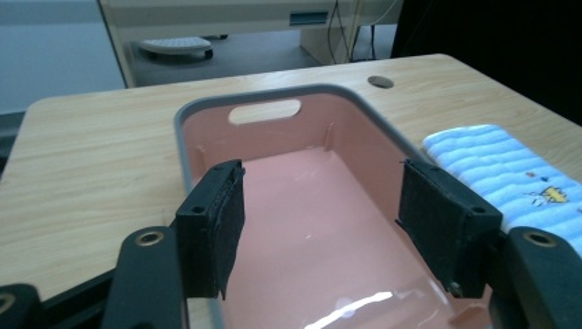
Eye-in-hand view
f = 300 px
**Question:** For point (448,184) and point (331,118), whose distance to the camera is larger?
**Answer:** Point (331,118).

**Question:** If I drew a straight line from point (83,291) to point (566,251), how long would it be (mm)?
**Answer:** 97 millimeters.

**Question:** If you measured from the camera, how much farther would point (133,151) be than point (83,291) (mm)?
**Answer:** 297 millimeters.

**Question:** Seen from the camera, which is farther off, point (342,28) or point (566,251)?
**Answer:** Point (342,28).

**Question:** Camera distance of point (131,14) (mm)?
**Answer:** 1179 millimeters.

